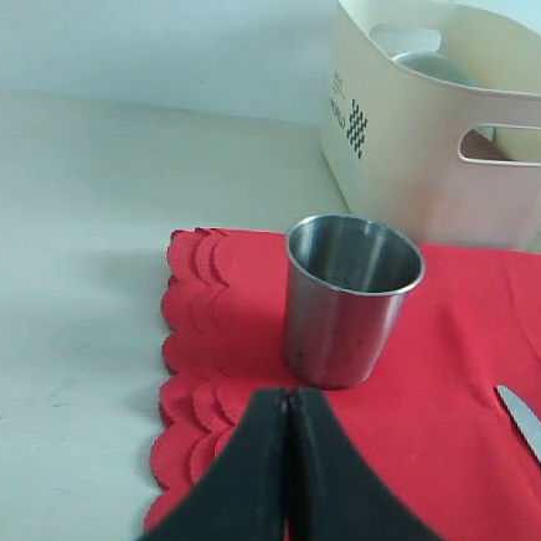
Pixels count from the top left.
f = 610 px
Let me know whether the cup located at (351, 298) exceeds 100 millimeters in width. Reply YES or NO. -> NO
Length of the cup located at (351, 298)? Reply in plain English. -> About 96 millimeters, I think.
